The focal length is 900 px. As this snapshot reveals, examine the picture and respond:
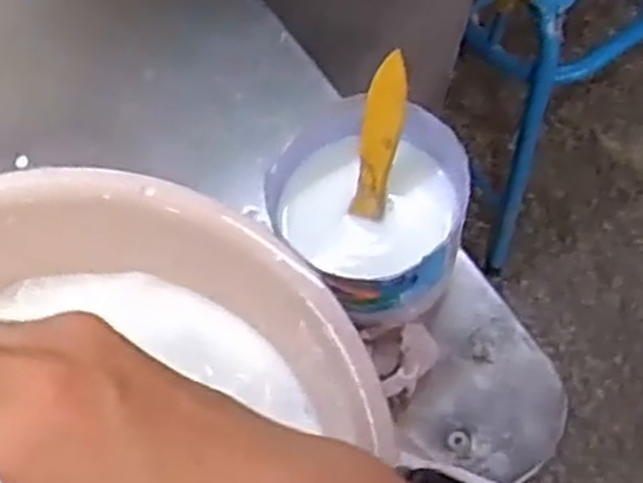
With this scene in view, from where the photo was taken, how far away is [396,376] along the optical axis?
48.3cm

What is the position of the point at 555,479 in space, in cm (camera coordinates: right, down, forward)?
(32.9, 33.4, 124.6)

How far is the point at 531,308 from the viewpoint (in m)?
1.303

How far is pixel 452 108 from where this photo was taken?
4.661 feet

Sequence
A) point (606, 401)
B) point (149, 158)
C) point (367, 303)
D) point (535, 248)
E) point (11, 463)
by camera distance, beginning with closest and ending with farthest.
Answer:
1. point (11, 463)
2. point (367, 303)
3. point (149, 158)
4. point (606, 401)
5. point (535, 248)

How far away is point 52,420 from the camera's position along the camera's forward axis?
0.217 m

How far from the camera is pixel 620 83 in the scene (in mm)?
1409

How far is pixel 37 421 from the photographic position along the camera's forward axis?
21.6 cm

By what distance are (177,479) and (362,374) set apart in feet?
0.585

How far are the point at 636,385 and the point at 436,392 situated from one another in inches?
32.03

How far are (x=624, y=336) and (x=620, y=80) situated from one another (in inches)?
16.30

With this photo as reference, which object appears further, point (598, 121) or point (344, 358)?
point (598, 121)

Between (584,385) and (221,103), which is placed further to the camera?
(584,385)

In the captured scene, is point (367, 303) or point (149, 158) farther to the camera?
point (149, 158)

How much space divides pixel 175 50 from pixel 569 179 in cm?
90.7

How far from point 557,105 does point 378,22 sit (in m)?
0.776

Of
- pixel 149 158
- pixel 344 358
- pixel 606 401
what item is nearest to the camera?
pixel 344 358

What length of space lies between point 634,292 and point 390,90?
950 millimetres

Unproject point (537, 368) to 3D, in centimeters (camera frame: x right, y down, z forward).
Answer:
(12.5, 7.3, 51.4)

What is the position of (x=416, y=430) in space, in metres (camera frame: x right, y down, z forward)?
(0.055, 0.108, 0.511)

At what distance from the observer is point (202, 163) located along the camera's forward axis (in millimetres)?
579

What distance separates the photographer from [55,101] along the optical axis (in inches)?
24.72

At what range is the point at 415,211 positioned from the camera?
19.33 inches
